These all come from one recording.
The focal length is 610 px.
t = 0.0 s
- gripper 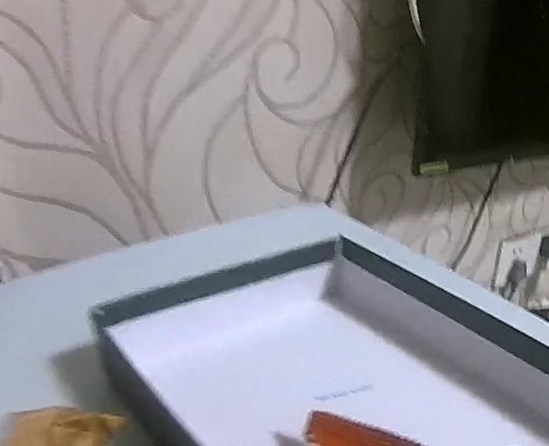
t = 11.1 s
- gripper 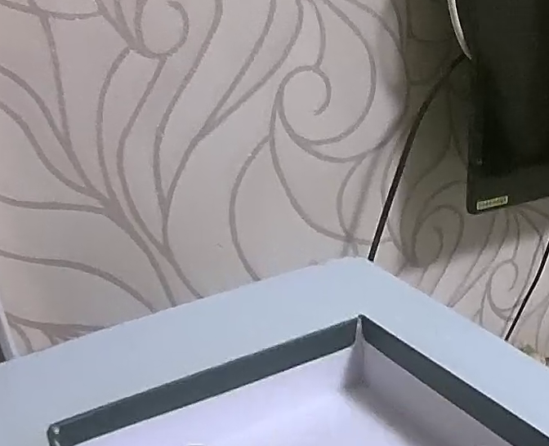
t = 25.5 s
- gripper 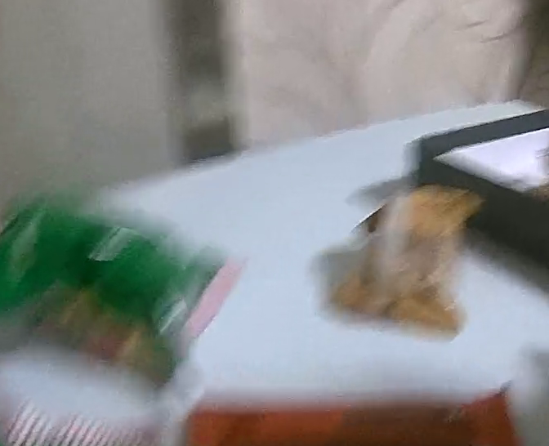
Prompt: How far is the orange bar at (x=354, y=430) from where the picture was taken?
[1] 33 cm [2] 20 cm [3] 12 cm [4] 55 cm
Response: 2

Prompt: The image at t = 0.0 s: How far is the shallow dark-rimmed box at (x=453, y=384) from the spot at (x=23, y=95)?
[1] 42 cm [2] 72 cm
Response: 1

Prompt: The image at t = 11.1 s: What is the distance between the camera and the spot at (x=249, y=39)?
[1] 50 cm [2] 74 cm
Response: 1

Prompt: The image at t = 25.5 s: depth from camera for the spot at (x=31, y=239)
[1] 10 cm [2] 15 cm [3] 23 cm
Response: 3

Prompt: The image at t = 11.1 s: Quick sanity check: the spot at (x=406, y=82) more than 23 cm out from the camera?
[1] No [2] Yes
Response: 2

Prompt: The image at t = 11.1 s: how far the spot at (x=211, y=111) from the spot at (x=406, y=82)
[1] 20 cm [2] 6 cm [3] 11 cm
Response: 1

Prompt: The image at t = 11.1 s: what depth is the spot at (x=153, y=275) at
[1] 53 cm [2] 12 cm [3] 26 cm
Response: 1

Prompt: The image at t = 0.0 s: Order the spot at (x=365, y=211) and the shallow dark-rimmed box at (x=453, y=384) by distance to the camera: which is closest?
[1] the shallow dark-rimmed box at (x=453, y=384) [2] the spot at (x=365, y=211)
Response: 1

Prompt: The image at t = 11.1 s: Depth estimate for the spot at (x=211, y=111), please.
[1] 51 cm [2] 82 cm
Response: 1

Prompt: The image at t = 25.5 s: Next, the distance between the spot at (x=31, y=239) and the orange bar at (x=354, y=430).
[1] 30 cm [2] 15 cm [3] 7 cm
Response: 2

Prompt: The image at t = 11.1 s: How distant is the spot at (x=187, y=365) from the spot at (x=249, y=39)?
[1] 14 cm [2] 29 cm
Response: 2

